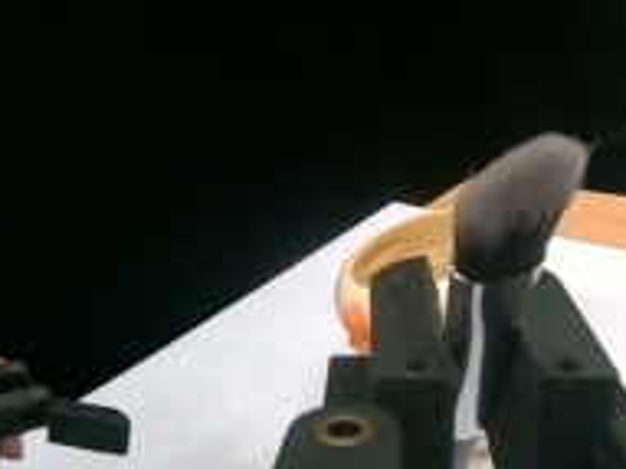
Seen from the camera, the surface at <204, 270> lies at a depth of 1.38 meters.
Judging by eye, the surface at <129, 4> is 1.22 meters from the camera.
The surface at <506, 119> is farther from the camera than the surface at <24, 418> by 1.17 meters.
From the viewpoint of this photo, the surface at <607, 57> is 1.37 meters away.
The estimated depth of the surface at <434, 398> from the camera is 0.07 meters.
The camera is separated from the surface at <339, 221> by 1.51 meters.
